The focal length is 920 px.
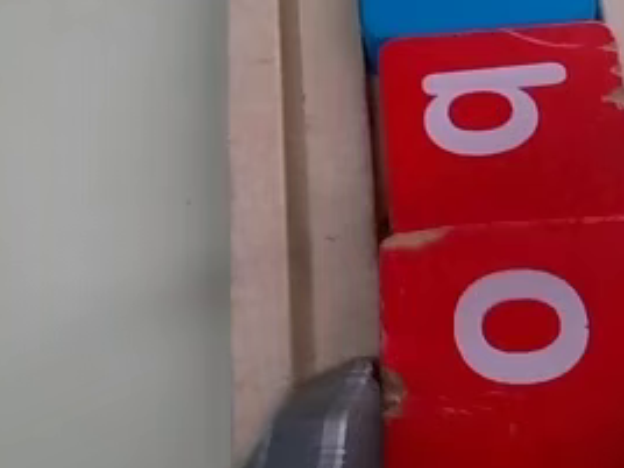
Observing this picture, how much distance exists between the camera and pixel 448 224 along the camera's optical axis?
3.86 inches

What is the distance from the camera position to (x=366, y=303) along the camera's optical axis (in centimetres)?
10.8

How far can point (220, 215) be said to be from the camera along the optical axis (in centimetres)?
12.5

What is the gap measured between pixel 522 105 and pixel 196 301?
0.05 metres

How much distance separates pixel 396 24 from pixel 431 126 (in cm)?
1.9

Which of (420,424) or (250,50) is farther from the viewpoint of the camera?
(250,50)

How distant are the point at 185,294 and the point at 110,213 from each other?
17 millimetres

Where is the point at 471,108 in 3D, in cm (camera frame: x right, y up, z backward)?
(1.8, 1.4, -10.5)

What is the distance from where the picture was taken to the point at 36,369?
0.392ft

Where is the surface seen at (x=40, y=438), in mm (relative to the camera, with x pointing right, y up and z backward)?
(-33, -25, -115)

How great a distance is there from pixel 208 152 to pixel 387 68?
32mm

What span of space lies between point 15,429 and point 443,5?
0.07 meters

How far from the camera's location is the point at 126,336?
11.9 centimetres

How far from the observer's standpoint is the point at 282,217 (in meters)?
0.11

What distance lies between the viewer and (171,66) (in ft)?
0.45

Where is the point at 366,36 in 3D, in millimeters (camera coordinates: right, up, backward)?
(7, 25, -118)

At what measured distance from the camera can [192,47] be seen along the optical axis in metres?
0.14

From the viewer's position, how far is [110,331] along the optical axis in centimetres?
12.0

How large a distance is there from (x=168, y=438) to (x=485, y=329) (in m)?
0.04

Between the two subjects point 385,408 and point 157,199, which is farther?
point 157,199
